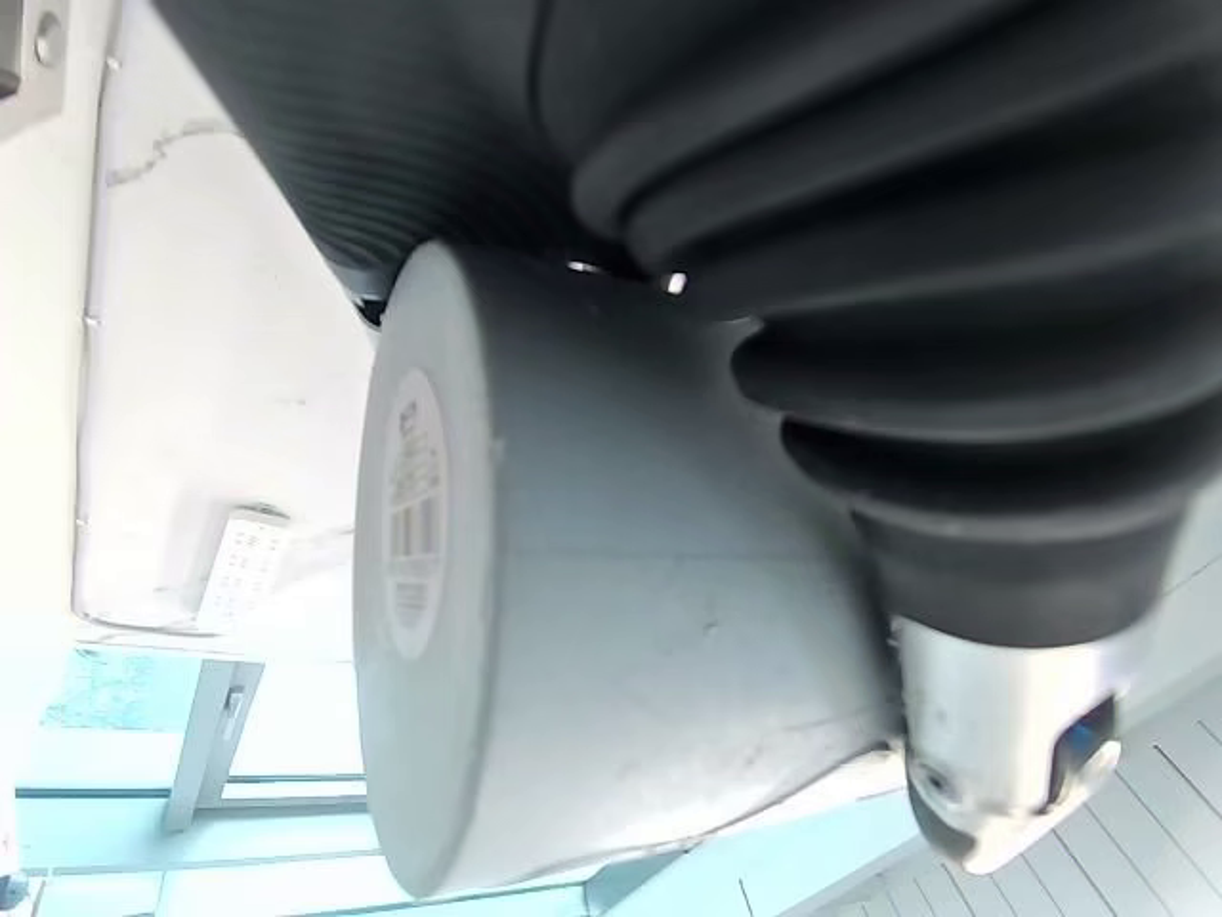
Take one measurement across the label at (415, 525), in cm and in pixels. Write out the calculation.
Real size ≈ 4.0 cm
Edge pixels: (410, 658), (421, 371)
Size in the image = √((421 - 410)² + (658 - 371)²) = 287 px
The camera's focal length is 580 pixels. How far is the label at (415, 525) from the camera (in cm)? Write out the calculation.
Distance from the camera = focal length × real size / size in the image = 580 × 4.0 / 287 = 8.1 cm
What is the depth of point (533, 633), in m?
0.061
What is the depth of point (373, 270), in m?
0.094
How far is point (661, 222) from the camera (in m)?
0.066
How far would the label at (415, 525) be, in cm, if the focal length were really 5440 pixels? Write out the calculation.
Distance from the camera = focal length × real size / size in the image = 5440 × 4.0 / 287 = 75.8 cm
